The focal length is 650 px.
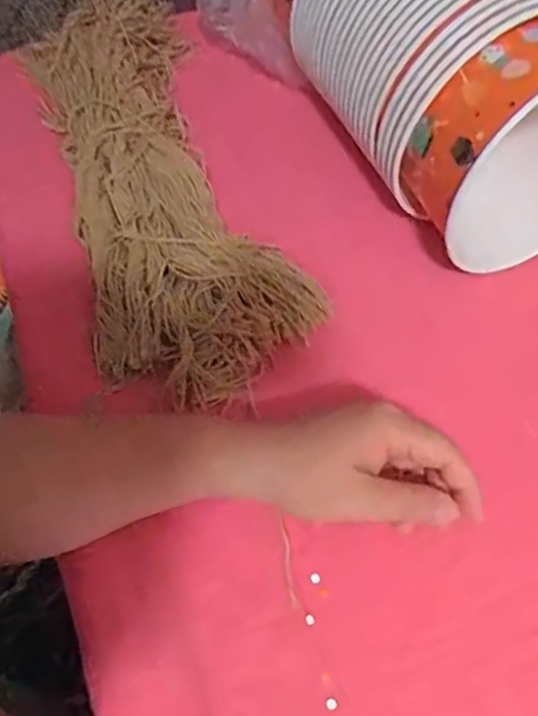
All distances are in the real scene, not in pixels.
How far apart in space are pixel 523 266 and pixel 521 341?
70 millimetres

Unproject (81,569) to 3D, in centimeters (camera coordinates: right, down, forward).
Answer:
(-10.3, 11.6, 35.4)

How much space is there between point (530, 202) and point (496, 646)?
12.91 inches

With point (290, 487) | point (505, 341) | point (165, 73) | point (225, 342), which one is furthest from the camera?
point (165, 73)

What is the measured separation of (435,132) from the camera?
416mm

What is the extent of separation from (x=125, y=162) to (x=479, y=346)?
11.25 inches

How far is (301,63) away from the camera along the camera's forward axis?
568 millimetres

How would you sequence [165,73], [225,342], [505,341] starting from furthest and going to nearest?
1. [165,73]
2. [505,341]
3. [225,342]

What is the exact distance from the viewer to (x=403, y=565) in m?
0.373

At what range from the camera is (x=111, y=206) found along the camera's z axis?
46.8cm

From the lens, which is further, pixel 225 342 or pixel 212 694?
pixel 225 342

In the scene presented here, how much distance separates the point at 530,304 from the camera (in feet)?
1.585

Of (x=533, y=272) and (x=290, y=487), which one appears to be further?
(x=533, y=272)

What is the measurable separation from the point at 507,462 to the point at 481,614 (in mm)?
102

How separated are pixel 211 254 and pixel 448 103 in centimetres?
17.5

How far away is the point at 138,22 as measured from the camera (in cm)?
60.2

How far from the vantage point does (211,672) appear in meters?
0.338

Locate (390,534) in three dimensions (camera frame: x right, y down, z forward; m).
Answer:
(0.071, 0.104, 0.380)

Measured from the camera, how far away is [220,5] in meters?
0.584

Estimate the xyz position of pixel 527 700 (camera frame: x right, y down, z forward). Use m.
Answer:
(0.136, 0.180, 0.339)

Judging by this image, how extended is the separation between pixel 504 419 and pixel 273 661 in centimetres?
21.8

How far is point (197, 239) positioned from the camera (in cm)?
44.2

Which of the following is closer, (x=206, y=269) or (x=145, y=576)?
(x=145, y=576)
